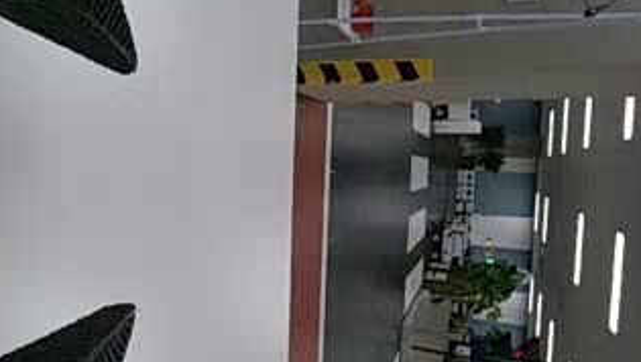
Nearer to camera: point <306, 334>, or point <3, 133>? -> Point <3, 133> is in front.
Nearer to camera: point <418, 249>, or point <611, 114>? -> Point <611, 114> is in front.
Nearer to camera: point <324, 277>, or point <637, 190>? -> Point <324, 277> is in front.
